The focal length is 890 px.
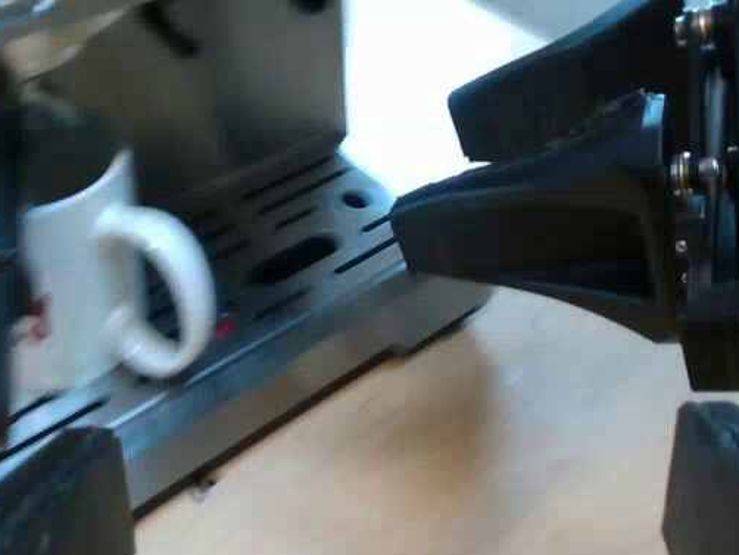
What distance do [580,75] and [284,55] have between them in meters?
0.25

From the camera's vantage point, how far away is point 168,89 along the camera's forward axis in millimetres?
428

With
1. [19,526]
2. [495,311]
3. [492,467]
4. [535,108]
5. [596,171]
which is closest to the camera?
[19,526]

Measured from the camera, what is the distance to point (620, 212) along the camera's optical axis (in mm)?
204

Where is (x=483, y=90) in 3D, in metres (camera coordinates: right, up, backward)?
(0.034, 0.056, -0.268)

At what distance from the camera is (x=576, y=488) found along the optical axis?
1.407ft

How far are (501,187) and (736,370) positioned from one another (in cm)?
7.4

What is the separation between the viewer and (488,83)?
26.6 centimetres

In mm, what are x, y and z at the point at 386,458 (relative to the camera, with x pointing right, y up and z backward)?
(8, -88, -432)

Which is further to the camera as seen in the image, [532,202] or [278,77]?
[278,77]

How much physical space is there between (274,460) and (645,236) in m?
0.27

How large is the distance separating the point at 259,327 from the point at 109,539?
0.988 ft

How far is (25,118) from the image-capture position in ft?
0.92

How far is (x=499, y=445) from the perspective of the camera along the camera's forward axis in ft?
1.46

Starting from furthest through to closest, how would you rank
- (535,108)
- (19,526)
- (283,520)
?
(283,520) > (535,108) > (19,526)

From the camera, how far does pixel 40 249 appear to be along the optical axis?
323mm

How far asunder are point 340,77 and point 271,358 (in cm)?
18.8

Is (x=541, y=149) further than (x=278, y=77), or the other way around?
(x=278, y=77)

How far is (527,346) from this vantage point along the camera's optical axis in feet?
1.62

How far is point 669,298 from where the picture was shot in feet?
0.66

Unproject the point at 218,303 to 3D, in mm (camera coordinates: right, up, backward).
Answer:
(-71, -12, -419)

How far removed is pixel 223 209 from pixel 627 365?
235mm

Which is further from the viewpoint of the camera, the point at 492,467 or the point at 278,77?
the point at 278,77
